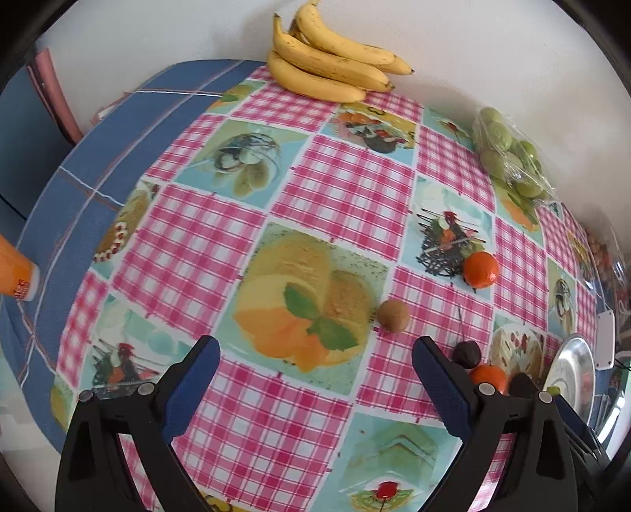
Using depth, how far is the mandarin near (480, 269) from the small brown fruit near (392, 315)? 10.1 centimetres
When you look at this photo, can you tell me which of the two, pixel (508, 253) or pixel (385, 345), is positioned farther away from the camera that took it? pixel (508, 253)
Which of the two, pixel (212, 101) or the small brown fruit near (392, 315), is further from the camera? pixel (212, 101)
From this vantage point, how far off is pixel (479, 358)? 16.7 centimetres
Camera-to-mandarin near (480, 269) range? 18.5 centimetres
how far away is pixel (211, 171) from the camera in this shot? 22.7 centimetres
